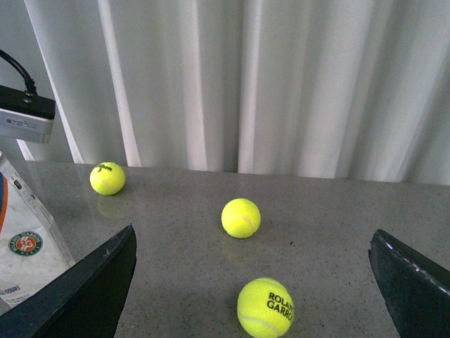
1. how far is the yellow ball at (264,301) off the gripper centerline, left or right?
35 millimeters to the right
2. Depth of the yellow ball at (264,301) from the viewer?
305 millimeters
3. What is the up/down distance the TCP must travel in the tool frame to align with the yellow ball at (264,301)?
205 millimeters down
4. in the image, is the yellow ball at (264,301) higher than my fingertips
no
